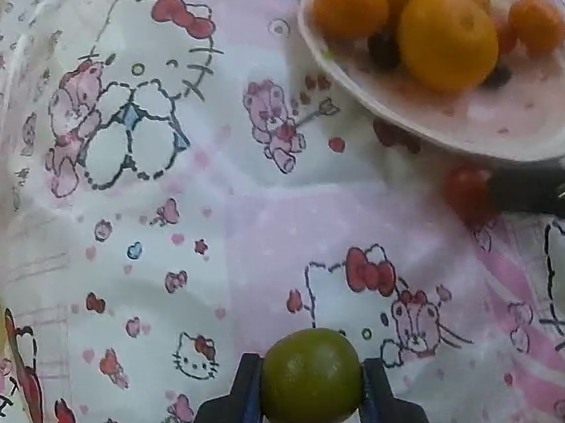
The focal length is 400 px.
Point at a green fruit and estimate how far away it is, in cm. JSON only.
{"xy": [312, 371], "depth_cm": 10.7}
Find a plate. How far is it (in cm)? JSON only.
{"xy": [530, 119], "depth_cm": 21.6}
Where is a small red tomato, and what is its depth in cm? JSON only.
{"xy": [465, 190], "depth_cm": 17.8}
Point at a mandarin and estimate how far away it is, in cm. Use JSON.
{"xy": [446, 37], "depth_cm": 17.7}
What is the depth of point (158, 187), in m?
0.17
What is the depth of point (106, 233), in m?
0.15
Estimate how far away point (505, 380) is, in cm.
15.8
